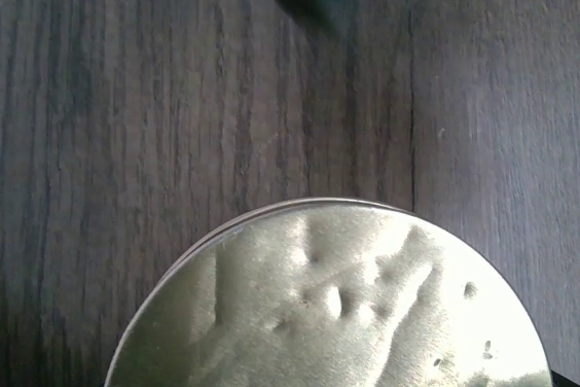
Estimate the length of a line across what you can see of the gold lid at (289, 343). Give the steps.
Physical span: about 7.5 cm
Opposite edges: (119, 343), (540, 343)
Apparent span = 540 - 119 = 421 px
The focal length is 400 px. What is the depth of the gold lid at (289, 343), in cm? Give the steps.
Depth = focal length * physical span / apparent span = 400 * 7.5 / 421 = 7.1 cm
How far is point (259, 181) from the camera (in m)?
0.140
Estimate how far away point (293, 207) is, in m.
0.071
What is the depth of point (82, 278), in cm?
13.2
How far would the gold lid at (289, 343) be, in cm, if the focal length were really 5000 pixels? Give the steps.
Depth = focal length * physical span / apparent span = 5000 * 7.5 / 421 = 89.1 cm
